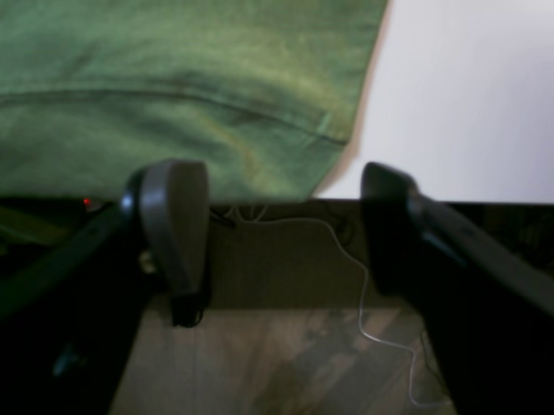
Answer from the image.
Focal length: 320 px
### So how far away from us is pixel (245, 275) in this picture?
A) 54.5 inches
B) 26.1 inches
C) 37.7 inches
C

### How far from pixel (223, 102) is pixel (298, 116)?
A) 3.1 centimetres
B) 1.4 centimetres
A

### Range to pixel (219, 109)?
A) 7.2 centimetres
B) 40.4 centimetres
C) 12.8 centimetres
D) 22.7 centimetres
C

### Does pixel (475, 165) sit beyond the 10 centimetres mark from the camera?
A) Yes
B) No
A

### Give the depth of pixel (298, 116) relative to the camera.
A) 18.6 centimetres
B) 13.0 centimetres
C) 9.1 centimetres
B

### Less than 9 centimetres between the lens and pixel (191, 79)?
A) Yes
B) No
B

